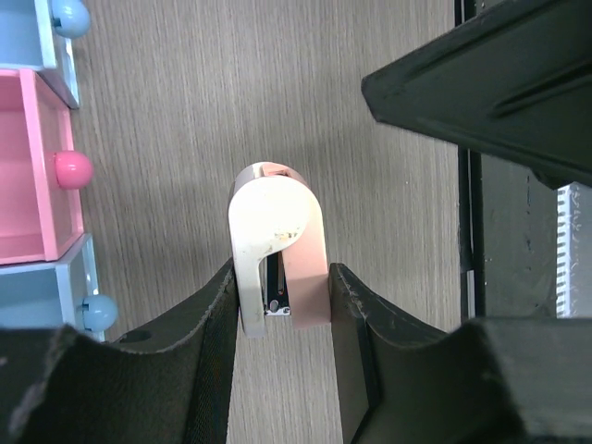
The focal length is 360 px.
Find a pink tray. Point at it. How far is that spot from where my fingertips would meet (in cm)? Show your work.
Where the fingertips would meet: pixel (288, 268), depth ≈ 14.9 cm
Pink tray: pixel (52, 208), depth ≈ 14.4 cm
Ahead = object depth - fingertip depth = 14.4 - 14.9 = -0.5 cm
Right of the fingertips ≈ -9.5 cm
Down from the fingertips ≈ -2.4 cm
Straight-line distance = √(ahead² + right² + down²) = √((-0.5)² + (-9.5)² + (-2.4)²) = 9.8 cm
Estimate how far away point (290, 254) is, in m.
0.124
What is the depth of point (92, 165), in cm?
21.3
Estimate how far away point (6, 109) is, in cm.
18.7
